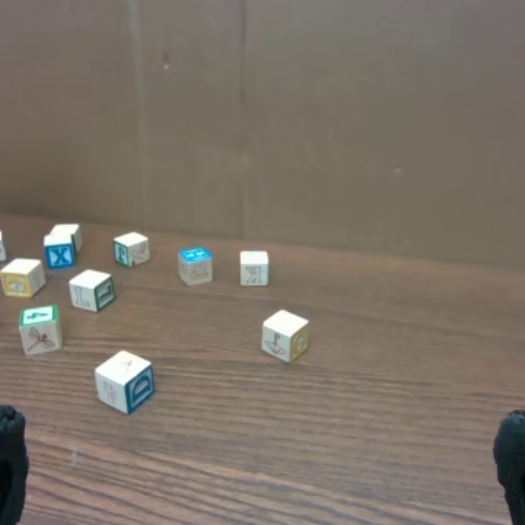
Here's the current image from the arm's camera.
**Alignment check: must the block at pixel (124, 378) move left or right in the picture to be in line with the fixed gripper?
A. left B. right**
B

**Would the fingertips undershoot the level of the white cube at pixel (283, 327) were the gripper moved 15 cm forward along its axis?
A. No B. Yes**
B

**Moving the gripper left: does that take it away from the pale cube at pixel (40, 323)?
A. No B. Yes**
A

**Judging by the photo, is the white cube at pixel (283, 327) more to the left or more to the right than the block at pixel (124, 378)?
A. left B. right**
B

